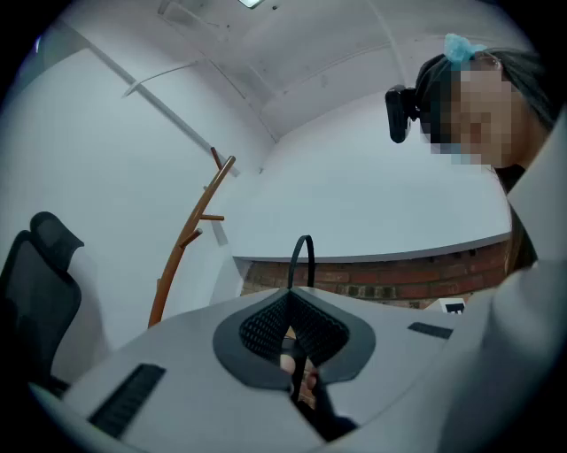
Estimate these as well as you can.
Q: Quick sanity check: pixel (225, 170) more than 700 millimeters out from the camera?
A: no
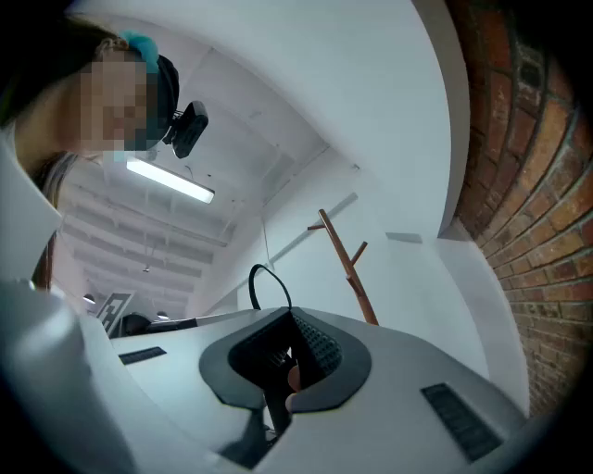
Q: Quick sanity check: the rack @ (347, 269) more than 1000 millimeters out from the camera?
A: no
